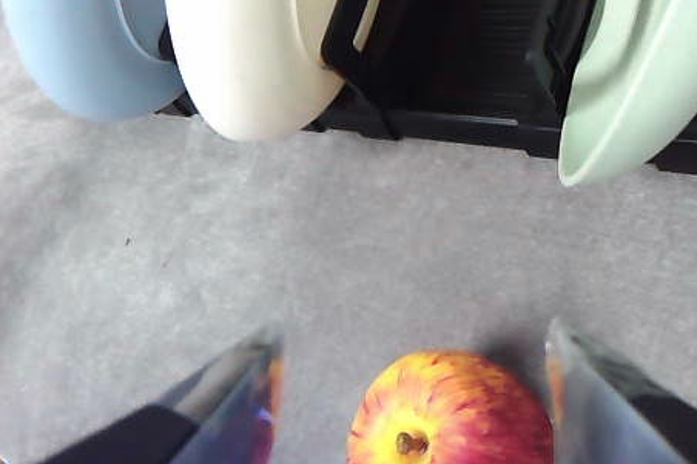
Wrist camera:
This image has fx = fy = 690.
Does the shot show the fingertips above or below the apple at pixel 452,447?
Above.
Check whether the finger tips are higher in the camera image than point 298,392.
Yes.
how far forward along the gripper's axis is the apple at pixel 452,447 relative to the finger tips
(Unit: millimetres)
~71 millimetres.
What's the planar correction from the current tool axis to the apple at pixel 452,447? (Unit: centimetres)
Right by 1.1 centimetres, down by 8.6 centimetres.
